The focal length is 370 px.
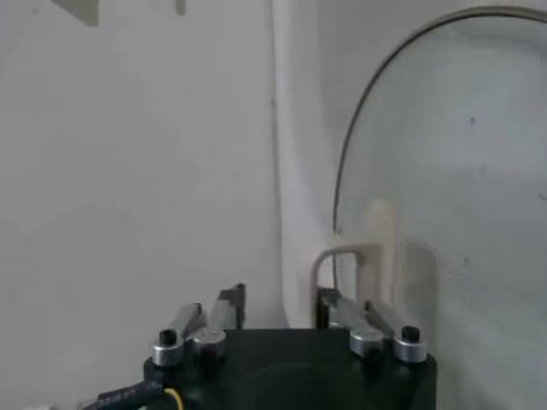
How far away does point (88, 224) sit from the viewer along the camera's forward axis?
0.54 meters

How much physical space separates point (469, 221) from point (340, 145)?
0.16m

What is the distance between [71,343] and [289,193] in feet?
1.38

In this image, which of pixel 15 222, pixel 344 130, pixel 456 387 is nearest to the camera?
pixel 456 387

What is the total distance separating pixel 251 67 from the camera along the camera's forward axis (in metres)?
0.54

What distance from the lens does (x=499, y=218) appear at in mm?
166

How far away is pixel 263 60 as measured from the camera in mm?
542

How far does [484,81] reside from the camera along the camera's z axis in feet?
0.55

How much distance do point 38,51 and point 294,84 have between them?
34.6 centimetres

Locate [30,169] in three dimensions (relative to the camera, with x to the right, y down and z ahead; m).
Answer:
(-0.345, -0.050, 0.501)

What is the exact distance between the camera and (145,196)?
1.793 feet

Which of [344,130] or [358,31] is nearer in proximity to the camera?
[358,31]

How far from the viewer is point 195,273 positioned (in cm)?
59.1

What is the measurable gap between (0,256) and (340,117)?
1.706ft

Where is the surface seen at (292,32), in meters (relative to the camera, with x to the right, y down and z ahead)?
(0.022, -0.203, 0.434)

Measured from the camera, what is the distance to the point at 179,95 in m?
0.53

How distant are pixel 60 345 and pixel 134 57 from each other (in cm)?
45.7

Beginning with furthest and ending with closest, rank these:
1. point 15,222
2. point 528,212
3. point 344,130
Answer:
point 15,222
point 344,130
point 528,212

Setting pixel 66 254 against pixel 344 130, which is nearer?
pixel 344 130

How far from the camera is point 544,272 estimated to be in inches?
5.81

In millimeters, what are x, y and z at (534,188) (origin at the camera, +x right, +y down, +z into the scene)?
(103, -6, 148)

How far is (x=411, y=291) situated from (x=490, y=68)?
0.15 m

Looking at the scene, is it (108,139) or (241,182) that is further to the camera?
(241,182)
